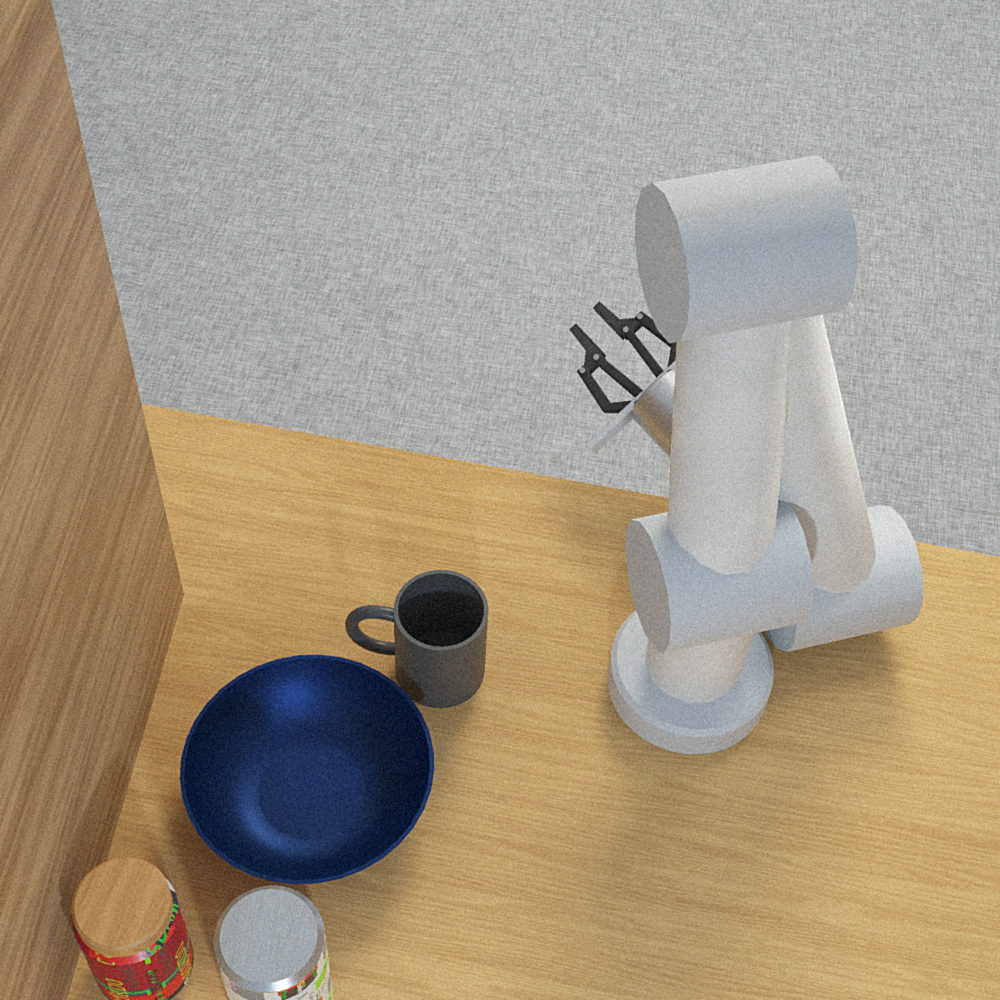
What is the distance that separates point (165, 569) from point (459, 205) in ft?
5.011

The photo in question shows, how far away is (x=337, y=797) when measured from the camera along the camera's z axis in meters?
1.153

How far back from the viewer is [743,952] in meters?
1.102

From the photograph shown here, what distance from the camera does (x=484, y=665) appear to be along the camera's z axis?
120.4 cm

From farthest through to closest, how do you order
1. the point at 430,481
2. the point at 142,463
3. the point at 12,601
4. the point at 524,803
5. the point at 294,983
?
the point at 430,481 → the point at 524,803 → the point at 142,463 → the point at 294,983 → the point at 12,601

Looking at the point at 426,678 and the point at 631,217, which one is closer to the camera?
the point at 426,678

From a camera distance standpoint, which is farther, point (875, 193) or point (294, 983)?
point (875, 193)

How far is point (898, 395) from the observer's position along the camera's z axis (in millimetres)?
2411

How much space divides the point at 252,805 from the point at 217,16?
204.0cm

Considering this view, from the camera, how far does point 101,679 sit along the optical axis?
3.452ft

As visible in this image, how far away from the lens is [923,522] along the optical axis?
7.473 feet

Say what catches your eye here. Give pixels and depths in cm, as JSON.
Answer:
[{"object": "jar", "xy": [132, 931], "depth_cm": 98.3}, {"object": "can", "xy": [273, 947], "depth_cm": 96.7}]

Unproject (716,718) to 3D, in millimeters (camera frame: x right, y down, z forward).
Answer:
(155, 156, 1166)

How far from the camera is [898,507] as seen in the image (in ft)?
7.517

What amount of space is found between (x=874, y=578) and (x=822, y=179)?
366 millimetres

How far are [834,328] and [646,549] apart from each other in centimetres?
150.1

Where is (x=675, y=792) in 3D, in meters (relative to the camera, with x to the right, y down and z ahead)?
(0.126, 0.210, 1.170)

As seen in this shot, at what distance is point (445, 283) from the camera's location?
98.75 inches
